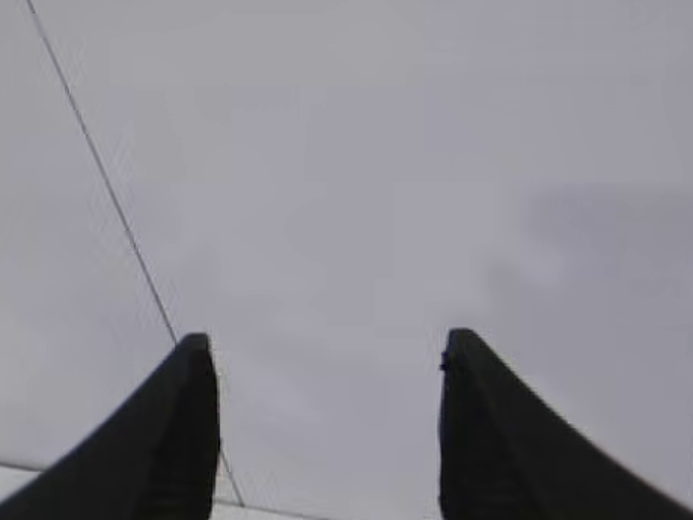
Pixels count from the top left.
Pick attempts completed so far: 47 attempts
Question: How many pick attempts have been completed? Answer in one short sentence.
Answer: So far, 47 pick attempts have been completed.

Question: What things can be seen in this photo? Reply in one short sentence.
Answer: Two dark gripper fingers and a plain pale grey surface with a thin dark line on it.

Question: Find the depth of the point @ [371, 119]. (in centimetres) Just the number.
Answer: 41.4

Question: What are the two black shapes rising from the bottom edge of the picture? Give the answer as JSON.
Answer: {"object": "gripper fingers"}

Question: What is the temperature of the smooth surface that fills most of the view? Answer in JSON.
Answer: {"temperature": null, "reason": "can't tell from a photo"}

